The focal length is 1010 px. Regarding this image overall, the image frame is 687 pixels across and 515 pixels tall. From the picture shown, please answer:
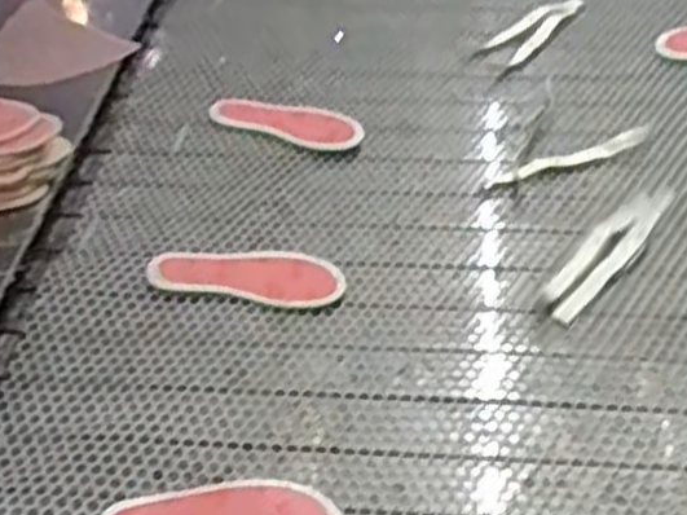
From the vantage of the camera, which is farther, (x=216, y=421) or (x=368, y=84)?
(x=368, y=84)

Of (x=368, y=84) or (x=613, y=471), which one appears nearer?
(x=613, y=471)

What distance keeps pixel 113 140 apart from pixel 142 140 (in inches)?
1.48

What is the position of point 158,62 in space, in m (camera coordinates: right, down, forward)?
(-0.255, -0.268, 1.395)

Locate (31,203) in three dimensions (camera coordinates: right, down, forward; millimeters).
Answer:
(-363, -63, 1178)

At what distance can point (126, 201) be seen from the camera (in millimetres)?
1218

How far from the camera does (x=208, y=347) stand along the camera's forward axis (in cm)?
107.6

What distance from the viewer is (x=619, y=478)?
0.930 meters

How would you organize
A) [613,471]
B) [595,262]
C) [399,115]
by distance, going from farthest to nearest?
1. [399,115]
2. [595,262]
3. [613,471]

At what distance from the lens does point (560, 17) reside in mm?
1476

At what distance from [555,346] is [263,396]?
0.994 ft

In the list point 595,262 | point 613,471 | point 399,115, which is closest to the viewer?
point 613,471

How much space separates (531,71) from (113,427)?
0.739m

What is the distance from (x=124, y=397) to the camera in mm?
1025

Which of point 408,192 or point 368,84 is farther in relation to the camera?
point 368,84

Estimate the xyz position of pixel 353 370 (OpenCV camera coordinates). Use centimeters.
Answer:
(1.1, 11.6, 103.4)

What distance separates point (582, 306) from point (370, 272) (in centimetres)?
23.3

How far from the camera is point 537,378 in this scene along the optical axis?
3.298 feet

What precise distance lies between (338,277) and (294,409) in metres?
0.176

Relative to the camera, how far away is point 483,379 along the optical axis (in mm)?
1019

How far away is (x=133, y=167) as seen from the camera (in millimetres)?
1262

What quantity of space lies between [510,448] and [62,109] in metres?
0.665

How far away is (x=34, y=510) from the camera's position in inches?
35.95
